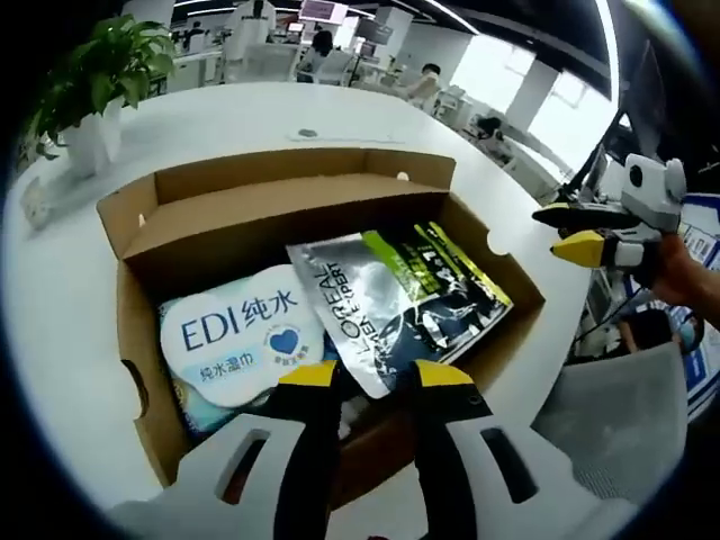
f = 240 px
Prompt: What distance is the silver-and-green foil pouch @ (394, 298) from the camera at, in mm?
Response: Around 155 mm

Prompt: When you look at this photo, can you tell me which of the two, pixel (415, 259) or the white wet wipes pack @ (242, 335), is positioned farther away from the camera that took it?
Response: Pixel (415, 259)

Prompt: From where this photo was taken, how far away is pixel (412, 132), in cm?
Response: Around 62.5 cm

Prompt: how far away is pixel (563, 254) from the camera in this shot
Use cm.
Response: Around 15.3 cm

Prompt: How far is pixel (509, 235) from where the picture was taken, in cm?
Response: Around 41.4 cm

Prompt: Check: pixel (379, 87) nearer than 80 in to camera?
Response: No

